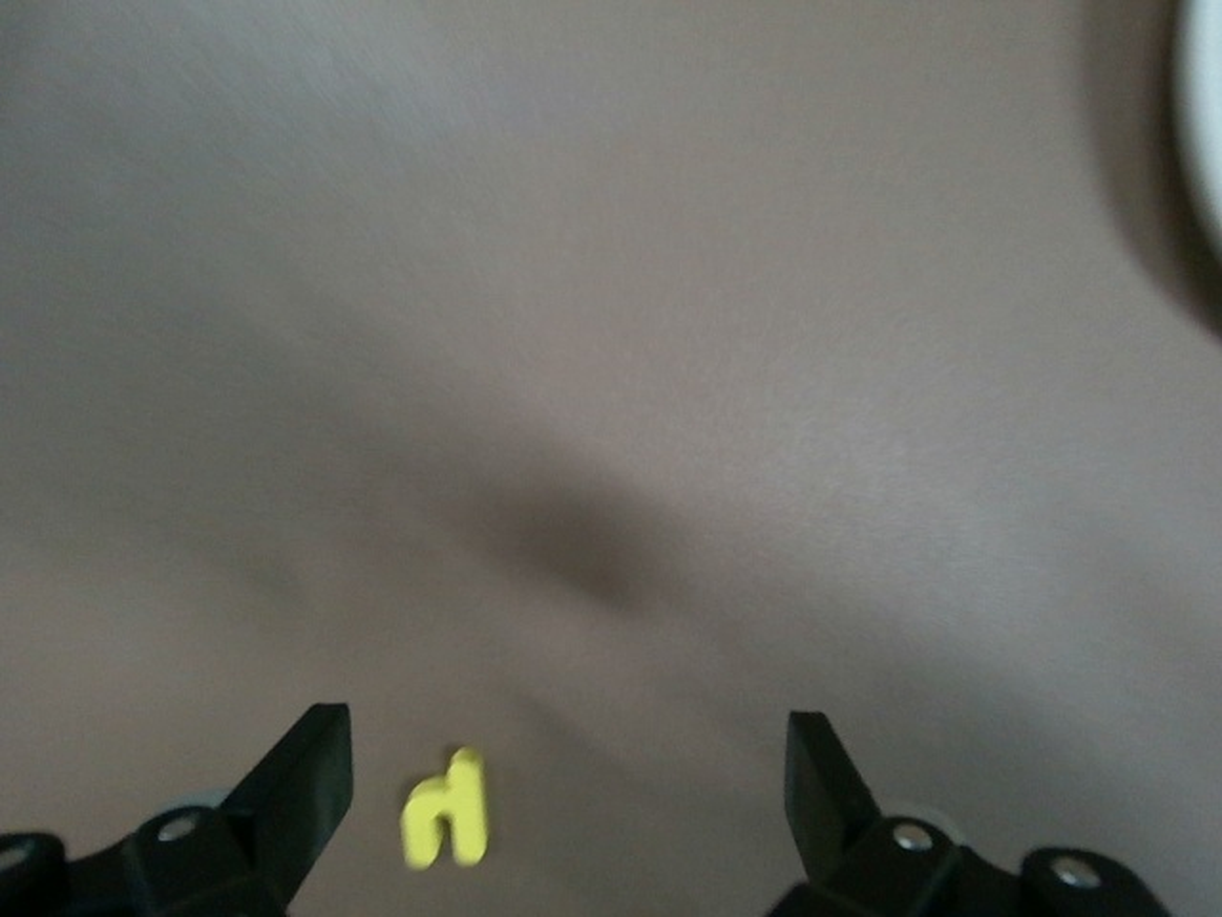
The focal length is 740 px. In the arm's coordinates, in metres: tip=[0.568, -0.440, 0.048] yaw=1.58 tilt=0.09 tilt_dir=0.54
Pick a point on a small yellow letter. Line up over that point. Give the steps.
Small yellow letter: at (449, 809)
Going straight down, the gripper lands at: (573, 646)
Offset right in the image ≈ -0.038 m
Offset up in the image ≈ -0.048 m
Image right, in the arm's axes = (cos(yaw), sin(yaw)) = (cos(1.58), sin(1.58)) = (-0.009, 1.000)
Image up, in the arm's axes = (-sin(yaw), cos(yaw)) = (-1.000, -0.009)
Move = offset right * image right + offset up * image up = -0.038 * (-0.009, 1.000) + (-0.048) * (-1.000, -0.009) = (0.048, -0.038) m
Target = tip + move = (0.568, -0.440) + (0.048, -0.038) = (0.616, -0.478) m
Distance to move = sqrt(0.048^2 + (-0.038)^2) = 0.061 m
Lined up before moving (within 0.02 m)? 0.061 >= 0.02, so no
